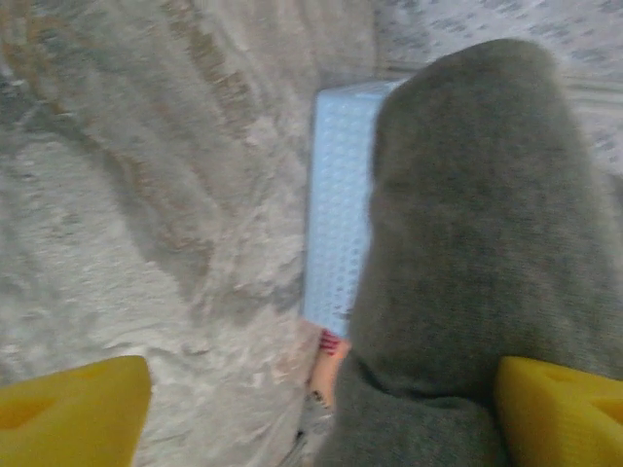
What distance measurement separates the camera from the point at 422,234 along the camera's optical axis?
0.098m

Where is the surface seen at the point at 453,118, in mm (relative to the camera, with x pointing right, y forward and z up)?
(36, 100, 30)

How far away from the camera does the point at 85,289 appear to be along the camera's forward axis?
0.205 m

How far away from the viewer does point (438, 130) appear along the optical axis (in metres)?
0.101

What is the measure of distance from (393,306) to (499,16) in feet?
1.797

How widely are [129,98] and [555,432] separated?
225mm

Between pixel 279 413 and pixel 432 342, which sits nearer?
pixel 432 342

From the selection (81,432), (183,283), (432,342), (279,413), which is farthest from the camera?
(279,413)

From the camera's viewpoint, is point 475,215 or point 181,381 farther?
point 181,381

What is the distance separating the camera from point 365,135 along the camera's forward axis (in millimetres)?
400

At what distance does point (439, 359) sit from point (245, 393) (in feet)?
1.281

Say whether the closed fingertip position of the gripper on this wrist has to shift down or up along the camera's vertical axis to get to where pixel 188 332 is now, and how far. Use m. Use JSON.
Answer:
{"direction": "down", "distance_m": 0.043}

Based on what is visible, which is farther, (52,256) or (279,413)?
(279,413)

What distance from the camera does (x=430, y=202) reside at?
99 mm

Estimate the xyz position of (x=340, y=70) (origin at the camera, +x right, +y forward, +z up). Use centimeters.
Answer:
(2.9, 46.6, 20.1)

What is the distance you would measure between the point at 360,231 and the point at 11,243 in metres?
0.337

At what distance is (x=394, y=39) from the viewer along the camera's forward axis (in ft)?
2.029

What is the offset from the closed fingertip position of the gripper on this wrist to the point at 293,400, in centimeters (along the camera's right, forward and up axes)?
(-3.8, 51.9, -23.2)

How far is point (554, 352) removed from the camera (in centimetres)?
8.6

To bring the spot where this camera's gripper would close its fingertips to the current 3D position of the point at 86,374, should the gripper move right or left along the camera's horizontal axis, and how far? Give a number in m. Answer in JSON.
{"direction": "left", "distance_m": 0.050}

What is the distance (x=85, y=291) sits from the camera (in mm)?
206

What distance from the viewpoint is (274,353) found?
0.484m

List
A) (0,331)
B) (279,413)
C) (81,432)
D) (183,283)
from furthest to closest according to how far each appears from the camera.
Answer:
1. (279,413)
2. (183,283)
3. (0,331)
4. (81,432)

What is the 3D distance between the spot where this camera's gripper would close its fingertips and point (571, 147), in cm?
8.4

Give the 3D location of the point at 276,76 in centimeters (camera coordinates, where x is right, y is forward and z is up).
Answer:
(-3.5, 33.5, 13.9)

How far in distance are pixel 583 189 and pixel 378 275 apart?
5.5 centimetres

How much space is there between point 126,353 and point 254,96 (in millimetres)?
213
